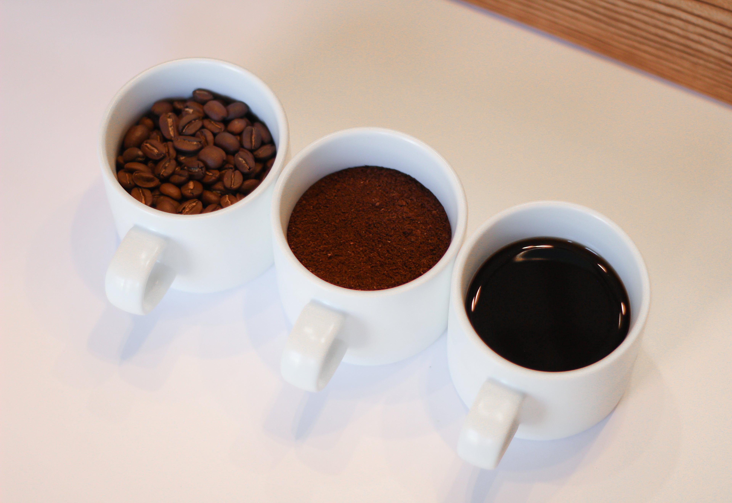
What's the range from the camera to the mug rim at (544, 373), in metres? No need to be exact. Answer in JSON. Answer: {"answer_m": 0.36}
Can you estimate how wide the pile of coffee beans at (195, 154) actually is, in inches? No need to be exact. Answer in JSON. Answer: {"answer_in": 3}
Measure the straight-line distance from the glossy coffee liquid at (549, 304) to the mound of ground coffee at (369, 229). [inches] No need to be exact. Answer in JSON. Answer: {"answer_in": 3}
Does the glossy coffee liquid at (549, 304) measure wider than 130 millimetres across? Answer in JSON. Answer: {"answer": false}
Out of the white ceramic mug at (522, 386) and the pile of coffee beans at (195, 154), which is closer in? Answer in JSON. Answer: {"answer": "white ceramic mug"}
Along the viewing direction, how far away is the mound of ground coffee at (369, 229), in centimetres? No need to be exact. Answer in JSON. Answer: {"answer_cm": 42}
